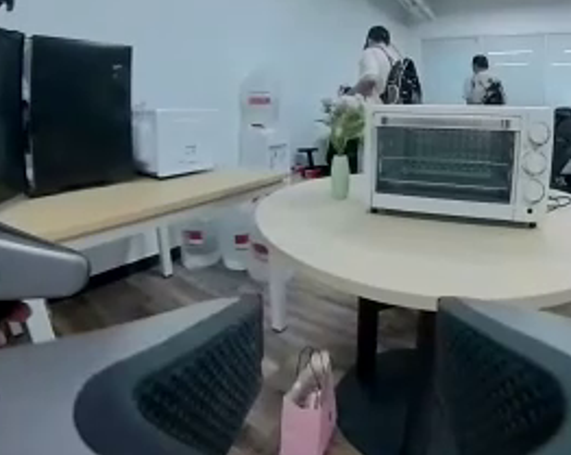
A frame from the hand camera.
Seen from the camera, which is farther off, point (495, 177) or point (491, 27)?
(A) point (491, 27) (B) point (495, 177)
Answer:
A
Compute the depth of the toaster oven near (458, 168) in camera coordinates.
(A) 72 cm (B) 43 cm
Answer:
A
distance from camera to point (110, 160)?
(A) 77 cm (B) 122 cm
Answer:
B
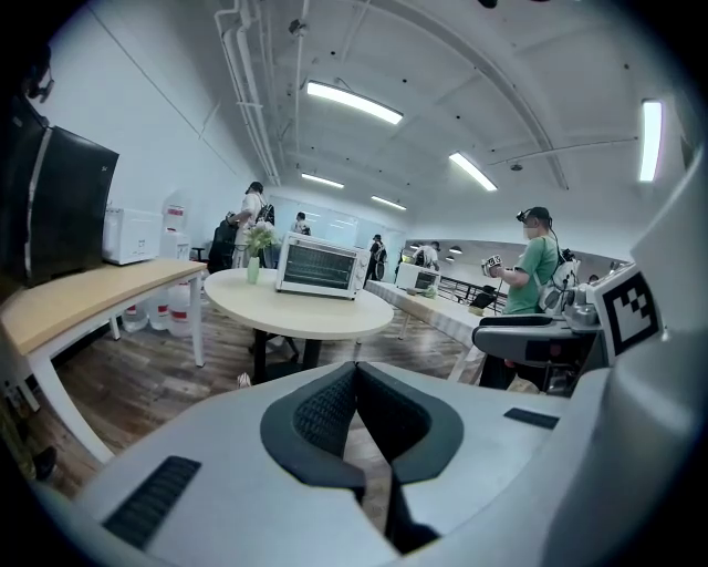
Seen from the camera, which is farther off, the toaster oven near (322, 267) or point (391, 251)?
(A) point (391, 251) (B) the toaster oven near (322, 267)
Answer:
A
Compute the depth of point (402, 209) in camera coordinates.
(A) 112 cm (B) 654 cm (C) 364 cm (D) 202 cm
Answer:
B
distance from camera to point (216, 196)?
(A) 234 cm (B) 137 cm
Answer:
A
